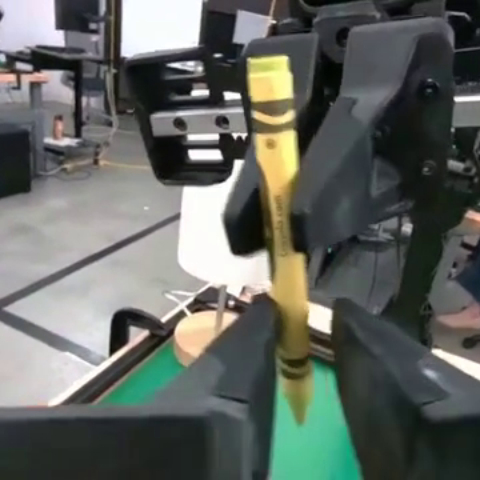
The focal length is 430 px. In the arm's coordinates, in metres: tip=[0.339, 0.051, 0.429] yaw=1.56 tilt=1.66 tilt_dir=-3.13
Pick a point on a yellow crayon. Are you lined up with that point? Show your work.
Yellow crayon: at (278, 228)
Going straight down, the gripper lands at: (304, 319)
Error right in the picture: about -0.012 m
Error up in the picture: about -0.003 m
Picture right, in the arm's axes = (cos(yaw), sin(yaw)) = (cos(1.56), sin(1.56)) = (0.011, 1.000)
Picture up, in the arm's axes = (-sin(yaw), cos(yaw)) = (-1.000, 0.011)
Move = error right * picture right + error up * picture up = -0.012 * (0.011, 1.000) + (-0.003) * (-1.000, 0.011) = (0.003, -0.012) m
New position = tip + move = (0.339, 0.051) + (0.003, -0.012) = (0.342, 0.039) m
Length of the move = sqrt(0.003^2 + (-0.012)^2) = 0.012 m
Lined up (within 0.02 m)? 0.012 < 0.02, so yes
